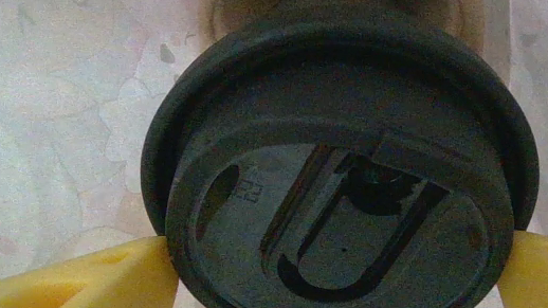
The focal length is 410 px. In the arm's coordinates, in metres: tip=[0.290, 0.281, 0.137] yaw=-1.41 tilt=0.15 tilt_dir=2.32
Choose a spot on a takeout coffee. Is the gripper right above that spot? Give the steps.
Takeout coffee: at (340, 193)
Spot straight below the gripper: (337, 254)
Error right in the image ≈ 0.002 m
Error up in the image ≈ 0.025 m
Image right, in the arm's axes = (cos(yaw), sin(yaw)) = (cos(-1.41), sin(-1.41)) = (0.160, -0.987)
Image up, in the arm's axes = (-sin(yaw), cos(yaw)) = (0.987, 0.160)
Move = error right × image right + error up × image up = 0.002 × (0.160, -0.987) + 0.025 × (0.987, 0.160) = (0.025, 0.002) m
Goal = tip + move = (0.290, 0.281) + (0.025, 0.002) = (0.315, 0.283) m
Distance to move = √(0.025² + 0.002²) = 0.025 m
Lined up (within 0.02 m)? 0.025 ≥ 0.02, so no
